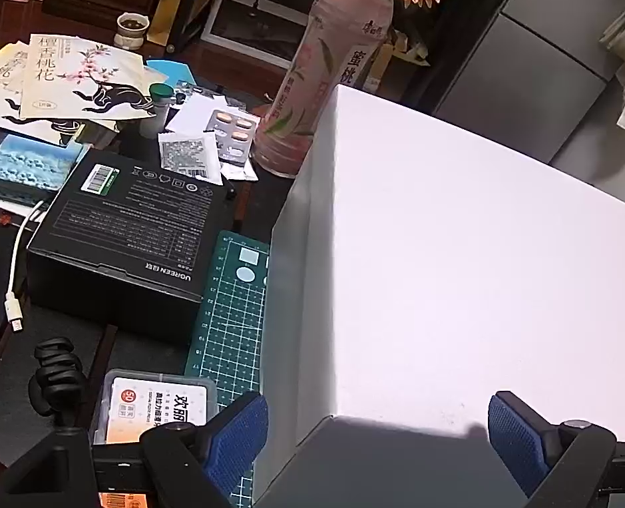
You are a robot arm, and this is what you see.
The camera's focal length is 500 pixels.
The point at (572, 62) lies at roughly 143.7 cm from the camera.
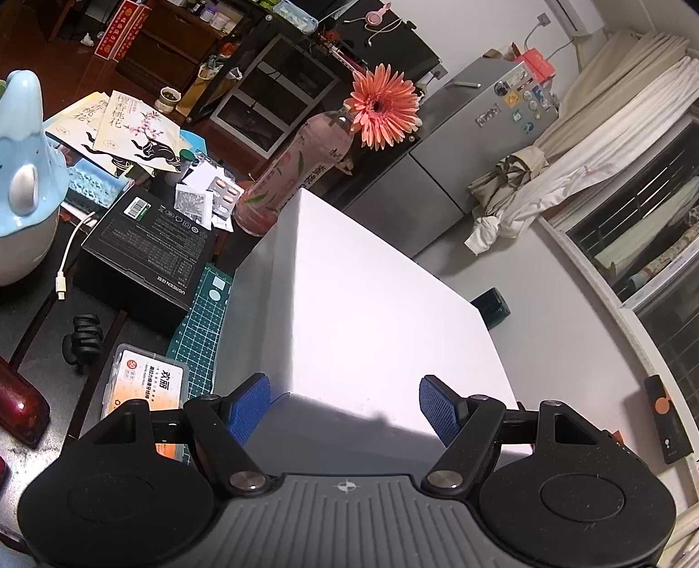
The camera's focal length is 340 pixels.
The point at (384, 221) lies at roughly 179.1 cm from the camera.
